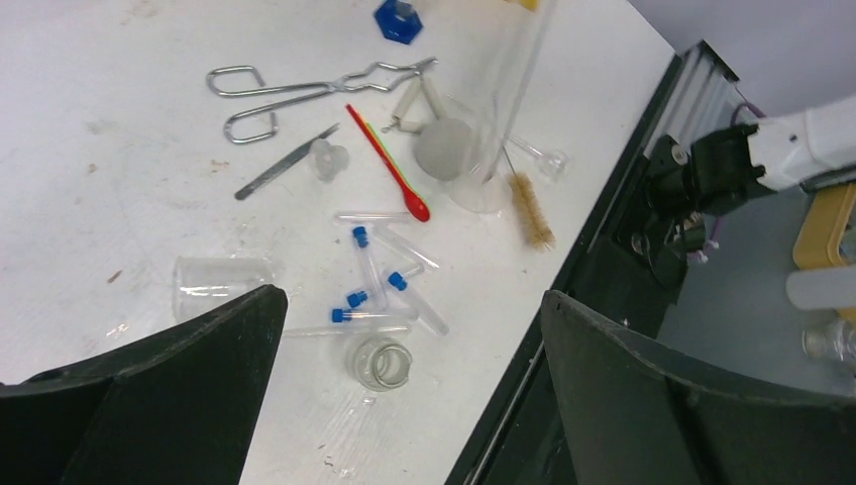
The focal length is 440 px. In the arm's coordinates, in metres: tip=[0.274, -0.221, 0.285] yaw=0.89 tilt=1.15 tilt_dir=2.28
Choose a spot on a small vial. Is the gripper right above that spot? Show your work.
Small vial: pixel (382, 359)
Where the gripper would land: (310, 329)
Gap right in the image ≈ 0.047 m
Gap up in the image ≈ -0.024 m
Image right, in the arm's axes = (cos(yaw), sin(yaw)) = (cos(0.89), sin(0.89)) = (0.629, 0.777)
Image up, in the arm's axes = (-sin(yaw), cos(yaw)) = (-0.777, 0.629)
Move = gap right * image right + gap up * image up = 0.047 * (0.629, 0.777) + (-0.024) * (-0.777, 0.629) = (0.048, 0.021) m
Goal = tip + move = (0.274, -0.221) + (0.048, 0.021) = (0.322, -0.200) m
Distance to move = sqrt(0.048^2 + 0.021^2) = 0.052 m
Lined up (within 0.02 m)? 0.052 >= 0.02, so no
